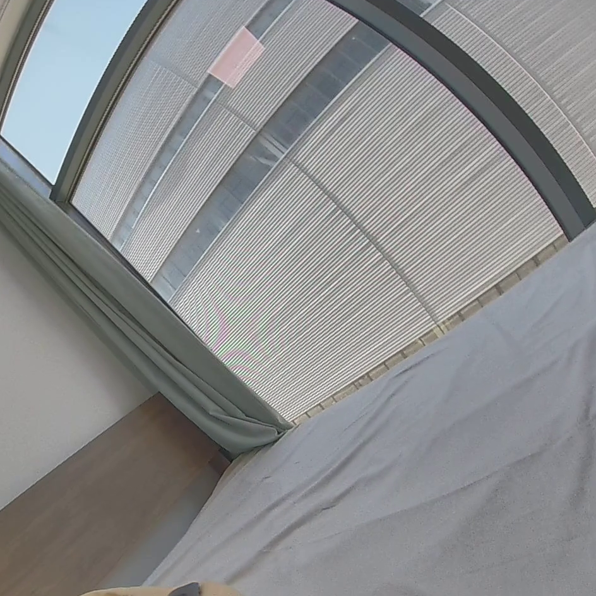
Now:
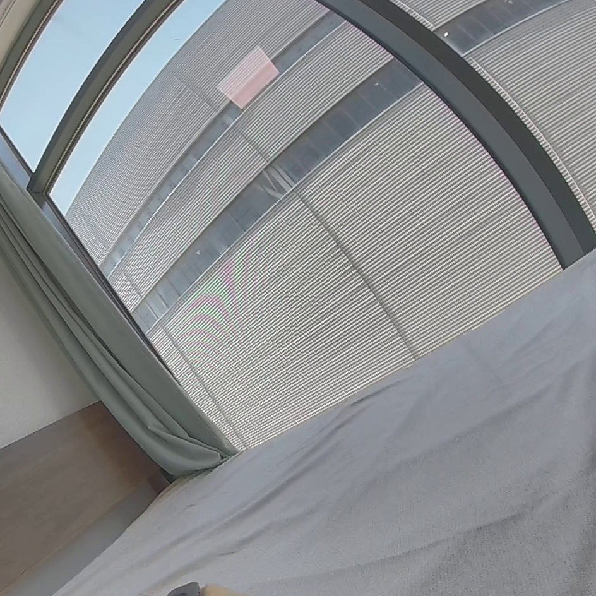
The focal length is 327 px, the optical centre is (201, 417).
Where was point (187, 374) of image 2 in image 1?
[236, 359]
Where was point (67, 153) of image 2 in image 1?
[86, 159]
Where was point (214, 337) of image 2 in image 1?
[260, 323]
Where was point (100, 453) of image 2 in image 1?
[165, 441]
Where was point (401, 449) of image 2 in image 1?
[452, 412]
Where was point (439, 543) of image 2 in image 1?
[494, 475]
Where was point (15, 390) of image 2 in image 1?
[79, 394]
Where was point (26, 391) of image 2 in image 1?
[88, 393]
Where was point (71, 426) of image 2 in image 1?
[137, 420]
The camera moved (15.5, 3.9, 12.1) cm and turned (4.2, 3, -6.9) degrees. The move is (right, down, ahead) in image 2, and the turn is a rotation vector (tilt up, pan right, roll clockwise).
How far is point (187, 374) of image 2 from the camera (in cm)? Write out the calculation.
Same point in image 1: (236, 359)
Lens distortion: small
Without the rotation = (236, 359) rotated by (-4.2, -3, 6.9) degrees = (224, 387)
Disparity in x = 224 - 187 = 37 px
Pixels from centre = 224 - 201 = 23 px
Depth = (focal length · move right - pixels from centre · move ahead) / disparity = (327 · 15.5 - 23 · 12.1) / 37 = (5068.5 - 278.3) / 37 = 4790.2 / 37 = 129.5 cm
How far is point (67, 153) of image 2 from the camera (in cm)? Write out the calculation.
Same point in image 1: (86, 159)
Lens distortion: too large to triangulate
Depth by eye ≈ 121.4 cm
